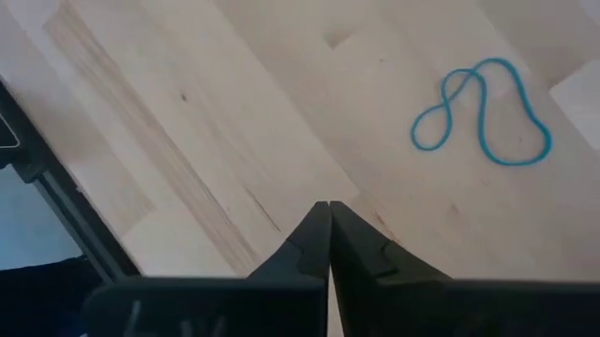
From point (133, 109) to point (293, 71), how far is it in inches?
5.30

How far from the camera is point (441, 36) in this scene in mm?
212

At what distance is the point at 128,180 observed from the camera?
25.2 cm

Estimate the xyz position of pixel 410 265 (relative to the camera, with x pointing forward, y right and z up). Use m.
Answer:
(0.063, 0.023, -0.020)

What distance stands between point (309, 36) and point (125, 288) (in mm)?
221

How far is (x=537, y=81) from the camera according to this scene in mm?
205

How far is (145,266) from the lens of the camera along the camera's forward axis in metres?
0.26

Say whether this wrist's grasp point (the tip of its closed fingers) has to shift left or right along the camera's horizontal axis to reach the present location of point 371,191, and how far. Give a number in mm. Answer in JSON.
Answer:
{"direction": "right", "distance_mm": 43}

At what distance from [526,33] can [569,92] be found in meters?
0.05

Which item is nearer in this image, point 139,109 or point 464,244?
point 464,244

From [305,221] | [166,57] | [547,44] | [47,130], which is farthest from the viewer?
[47,130]

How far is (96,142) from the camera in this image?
0.25 metres

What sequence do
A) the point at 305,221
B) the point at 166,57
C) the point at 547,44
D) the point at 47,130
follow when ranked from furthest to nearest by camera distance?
the point at 47,130, the point at 166,57, the point at 547,44, the point at 305,221

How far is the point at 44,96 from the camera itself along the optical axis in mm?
258

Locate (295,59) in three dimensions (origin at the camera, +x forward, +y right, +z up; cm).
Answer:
(22.6, -0.2, 8.0)

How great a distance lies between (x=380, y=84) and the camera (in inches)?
8.63

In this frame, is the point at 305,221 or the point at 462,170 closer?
the point at 305,221

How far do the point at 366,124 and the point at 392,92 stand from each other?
2.9cm

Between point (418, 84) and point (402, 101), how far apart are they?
0.62 inches

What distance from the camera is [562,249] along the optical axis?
0.21 metres

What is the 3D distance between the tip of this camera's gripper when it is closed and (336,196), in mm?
121

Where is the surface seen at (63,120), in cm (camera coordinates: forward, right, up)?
(25.7, -20.0, 4.0)

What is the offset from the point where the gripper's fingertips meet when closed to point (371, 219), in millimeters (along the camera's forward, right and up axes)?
(117, 44, -20)

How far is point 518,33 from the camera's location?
205 mm

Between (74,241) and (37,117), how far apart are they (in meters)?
0.11

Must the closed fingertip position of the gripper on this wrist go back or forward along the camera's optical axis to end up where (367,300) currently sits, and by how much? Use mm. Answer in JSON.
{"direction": "back", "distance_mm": 44}
